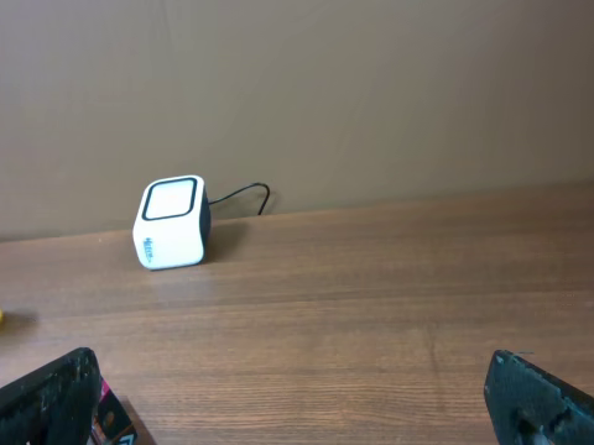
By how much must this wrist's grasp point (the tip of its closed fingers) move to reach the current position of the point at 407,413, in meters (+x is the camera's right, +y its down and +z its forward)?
(0.082, 0.105, 0.197)

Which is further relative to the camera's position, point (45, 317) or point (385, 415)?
point (45, 317)

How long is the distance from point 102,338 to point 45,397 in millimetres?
393

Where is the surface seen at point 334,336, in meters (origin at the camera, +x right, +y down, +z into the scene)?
(0.035, 0.107, 0.374)

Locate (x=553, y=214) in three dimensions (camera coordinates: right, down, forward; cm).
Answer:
(33.1, -1.0, 51.7)

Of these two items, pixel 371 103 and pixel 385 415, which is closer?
pixel 385 415

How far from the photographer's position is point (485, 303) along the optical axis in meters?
0.39

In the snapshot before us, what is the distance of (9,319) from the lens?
1.575 ft

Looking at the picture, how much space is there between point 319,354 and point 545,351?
0.18 m

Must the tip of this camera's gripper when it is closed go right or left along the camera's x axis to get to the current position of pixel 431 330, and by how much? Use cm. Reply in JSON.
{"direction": "right", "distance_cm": 12.3}

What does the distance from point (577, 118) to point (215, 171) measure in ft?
1.75

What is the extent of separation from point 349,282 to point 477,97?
33.0 cm

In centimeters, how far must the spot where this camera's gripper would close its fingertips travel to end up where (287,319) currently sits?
31.8

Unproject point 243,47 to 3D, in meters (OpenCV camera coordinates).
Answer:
(-0.075, -0.245, 0.558)

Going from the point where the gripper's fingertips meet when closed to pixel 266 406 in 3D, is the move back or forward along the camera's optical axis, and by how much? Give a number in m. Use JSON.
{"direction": "forward", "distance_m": 0.220}

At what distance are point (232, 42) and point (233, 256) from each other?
297mm

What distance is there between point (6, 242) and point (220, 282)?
47.4 cm

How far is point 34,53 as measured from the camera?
1.907 feet

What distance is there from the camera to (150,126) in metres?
0.62

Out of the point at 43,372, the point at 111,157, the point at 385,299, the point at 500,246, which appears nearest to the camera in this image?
the point at 43,372

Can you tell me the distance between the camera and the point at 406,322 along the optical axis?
1.240 ft

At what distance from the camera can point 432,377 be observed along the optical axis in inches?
12.49

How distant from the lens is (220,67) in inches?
22.50

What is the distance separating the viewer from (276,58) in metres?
0.56

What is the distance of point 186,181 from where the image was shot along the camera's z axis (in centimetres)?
58.0

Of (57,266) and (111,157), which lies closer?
(57,266)

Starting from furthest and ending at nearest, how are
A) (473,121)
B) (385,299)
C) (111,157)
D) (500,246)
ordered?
(111,157)
(473,121)
(500,246)
(385,299)
